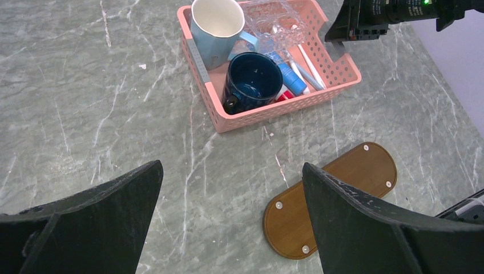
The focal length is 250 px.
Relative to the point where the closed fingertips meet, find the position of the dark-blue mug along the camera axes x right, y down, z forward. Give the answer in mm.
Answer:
[28, -115, 307]
